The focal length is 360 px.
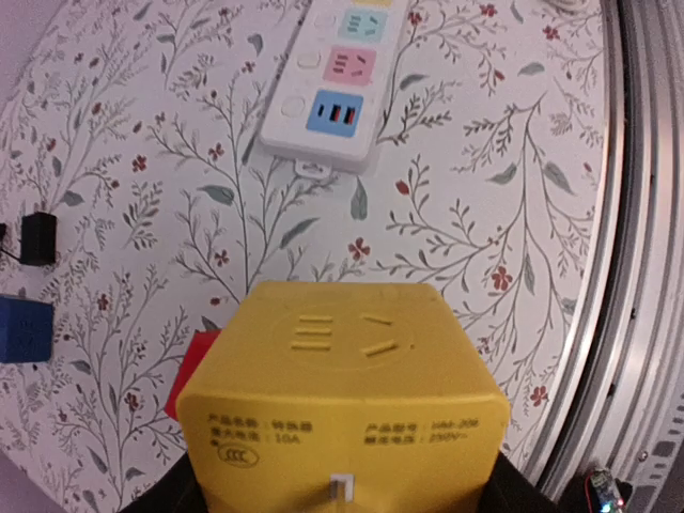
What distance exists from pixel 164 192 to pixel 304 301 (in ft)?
0.778

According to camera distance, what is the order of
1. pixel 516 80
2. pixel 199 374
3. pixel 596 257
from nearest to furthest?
pixel 199 374
pixel 596 257
pixel 516 80

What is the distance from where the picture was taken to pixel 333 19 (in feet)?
0.816

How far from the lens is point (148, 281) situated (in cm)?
27.2

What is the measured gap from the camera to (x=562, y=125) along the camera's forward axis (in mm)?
248

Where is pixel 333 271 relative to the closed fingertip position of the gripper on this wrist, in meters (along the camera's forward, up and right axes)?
(0.163, 0.038, -0.004)

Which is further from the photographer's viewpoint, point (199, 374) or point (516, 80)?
point (516, 80)

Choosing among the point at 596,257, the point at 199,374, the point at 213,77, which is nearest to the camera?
the point at 199,374

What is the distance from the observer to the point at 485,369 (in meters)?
0.063

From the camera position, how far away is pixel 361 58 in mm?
242

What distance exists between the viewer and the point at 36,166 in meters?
0.309

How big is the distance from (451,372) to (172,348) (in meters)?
0.258

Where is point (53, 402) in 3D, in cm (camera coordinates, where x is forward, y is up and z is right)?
(27.2, -15.4, -29.1)

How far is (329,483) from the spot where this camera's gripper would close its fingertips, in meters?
0.035

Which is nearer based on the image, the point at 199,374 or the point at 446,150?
the point at 199,374

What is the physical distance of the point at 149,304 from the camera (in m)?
0.270

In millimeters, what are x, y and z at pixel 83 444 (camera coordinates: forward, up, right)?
(263, -189, -250)

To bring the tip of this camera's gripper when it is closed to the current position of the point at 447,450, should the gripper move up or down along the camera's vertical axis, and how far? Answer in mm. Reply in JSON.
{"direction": "up", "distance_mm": 17}

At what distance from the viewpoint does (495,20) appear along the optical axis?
0.266 meters

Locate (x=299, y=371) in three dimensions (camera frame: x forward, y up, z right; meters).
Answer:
(0.063, -0.022, -0.007)

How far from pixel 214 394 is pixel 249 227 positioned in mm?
220

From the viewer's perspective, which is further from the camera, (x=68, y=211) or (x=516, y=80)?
(x=68, y=211)

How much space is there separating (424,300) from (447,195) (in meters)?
0.172

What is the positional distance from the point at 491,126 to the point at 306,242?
0.548 ft

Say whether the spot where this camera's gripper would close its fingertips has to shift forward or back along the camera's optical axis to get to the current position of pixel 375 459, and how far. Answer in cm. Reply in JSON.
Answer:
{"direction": "back", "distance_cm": 3.5}

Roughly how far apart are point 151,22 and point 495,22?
1.164 ft

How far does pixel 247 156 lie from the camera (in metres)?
0.274
